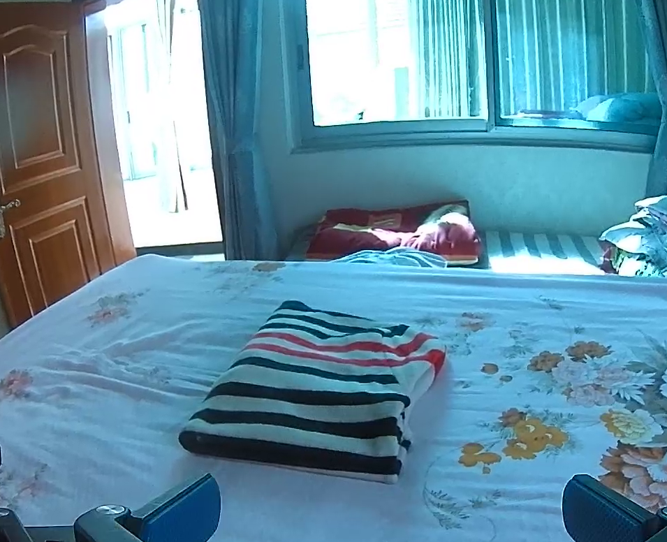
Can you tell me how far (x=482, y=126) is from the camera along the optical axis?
2.188m

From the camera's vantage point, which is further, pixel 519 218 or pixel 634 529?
pixel 519 218

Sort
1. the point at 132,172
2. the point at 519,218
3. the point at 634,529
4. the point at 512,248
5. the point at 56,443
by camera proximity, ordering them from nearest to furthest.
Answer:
the point at 634,529 → the point at 56,443 → the point at 512,248 → the point at 519,218 → the point at 132,172

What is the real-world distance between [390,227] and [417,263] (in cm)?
74.9

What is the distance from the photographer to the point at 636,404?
1.614ft

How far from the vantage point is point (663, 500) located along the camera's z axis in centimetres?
35.4

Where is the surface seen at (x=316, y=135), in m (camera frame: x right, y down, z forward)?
(-0.090, -0.632, 2.386)

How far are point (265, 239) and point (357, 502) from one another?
203.9 centimetres

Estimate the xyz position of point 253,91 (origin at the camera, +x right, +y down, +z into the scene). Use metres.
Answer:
(-0.365, -0.805, 2.226)

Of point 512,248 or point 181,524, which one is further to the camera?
point 512,248

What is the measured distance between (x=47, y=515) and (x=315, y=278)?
629 millimetres

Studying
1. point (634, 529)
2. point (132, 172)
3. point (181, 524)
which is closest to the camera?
point (634, 529)

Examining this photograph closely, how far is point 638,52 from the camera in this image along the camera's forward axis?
6.294ft

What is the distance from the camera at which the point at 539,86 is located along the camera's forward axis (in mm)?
2129

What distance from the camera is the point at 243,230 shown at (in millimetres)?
2400

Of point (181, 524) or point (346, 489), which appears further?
point (346, 489)

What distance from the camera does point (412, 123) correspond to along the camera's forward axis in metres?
2.269

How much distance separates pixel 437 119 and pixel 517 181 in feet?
1.471

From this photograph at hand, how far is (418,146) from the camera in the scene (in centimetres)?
223.6

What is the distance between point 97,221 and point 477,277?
242.0 cm

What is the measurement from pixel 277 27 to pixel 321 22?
22.9 cm

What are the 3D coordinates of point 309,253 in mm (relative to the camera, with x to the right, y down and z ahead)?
(-89, -63, 1903)

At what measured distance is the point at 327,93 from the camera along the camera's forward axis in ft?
7.973
